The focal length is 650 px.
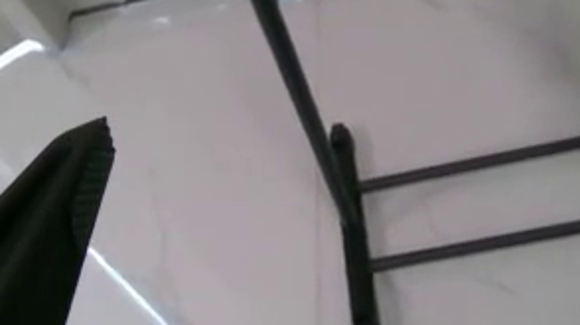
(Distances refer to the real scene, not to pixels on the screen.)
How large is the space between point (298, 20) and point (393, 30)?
8.10 inches

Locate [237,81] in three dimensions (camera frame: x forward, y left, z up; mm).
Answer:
(1261, 100, 159)

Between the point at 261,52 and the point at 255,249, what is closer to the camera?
the point at 255,249

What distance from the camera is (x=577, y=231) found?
886 mm

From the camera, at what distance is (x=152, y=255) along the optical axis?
106.3 cm

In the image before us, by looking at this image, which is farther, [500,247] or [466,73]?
[466,73]

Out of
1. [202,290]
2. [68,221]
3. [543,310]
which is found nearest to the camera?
[68,221]

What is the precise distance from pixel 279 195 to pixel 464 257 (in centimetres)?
32.0

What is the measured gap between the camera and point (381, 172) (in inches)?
40.86

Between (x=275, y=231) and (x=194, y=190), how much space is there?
0.18m

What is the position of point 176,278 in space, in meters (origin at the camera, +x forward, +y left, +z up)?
(1.024, 0.178, -0.184)

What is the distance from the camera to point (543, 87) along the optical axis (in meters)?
1.05

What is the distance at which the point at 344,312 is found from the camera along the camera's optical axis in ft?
2.99

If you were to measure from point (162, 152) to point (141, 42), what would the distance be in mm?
335

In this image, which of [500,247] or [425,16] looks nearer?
[500,247]

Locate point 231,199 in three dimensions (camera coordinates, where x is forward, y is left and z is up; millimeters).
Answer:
(1089, 96, -63)

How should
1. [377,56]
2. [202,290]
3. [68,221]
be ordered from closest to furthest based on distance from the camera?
1. [68,221]
2. [202,290]
3. [377,56]

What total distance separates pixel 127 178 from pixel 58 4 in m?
0.54

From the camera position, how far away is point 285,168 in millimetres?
1100

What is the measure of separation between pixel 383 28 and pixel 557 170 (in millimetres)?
453

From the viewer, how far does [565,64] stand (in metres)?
1.07

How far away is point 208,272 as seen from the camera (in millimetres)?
1014

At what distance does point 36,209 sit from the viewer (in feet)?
0.59
